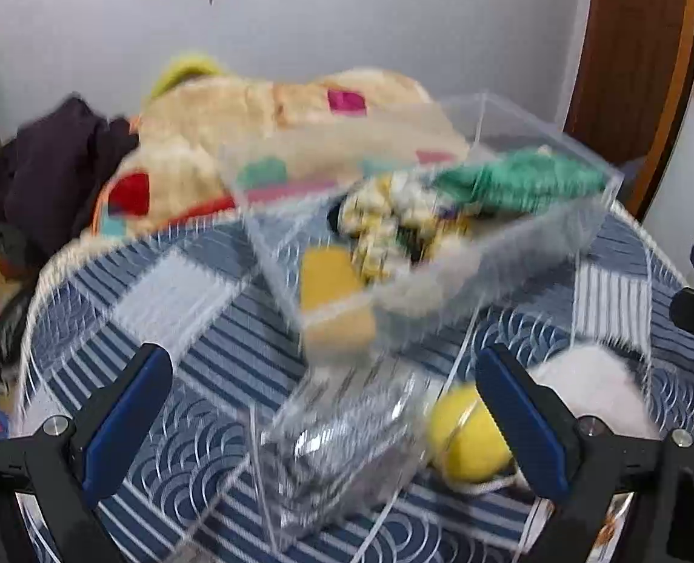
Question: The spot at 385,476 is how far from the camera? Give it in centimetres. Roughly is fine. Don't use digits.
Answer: Fifteen centimetres

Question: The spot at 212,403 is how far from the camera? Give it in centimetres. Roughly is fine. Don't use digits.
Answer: Nineteen centimetres

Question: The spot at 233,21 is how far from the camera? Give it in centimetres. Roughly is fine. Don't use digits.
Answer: One hundred eleven centimetres

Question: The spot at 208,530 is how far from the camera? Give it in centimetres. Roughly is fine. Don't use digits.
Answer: Fifteen centimetres

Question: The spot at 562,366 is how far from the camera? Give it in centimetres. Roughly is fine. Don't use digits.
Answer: Seventeen centimetres

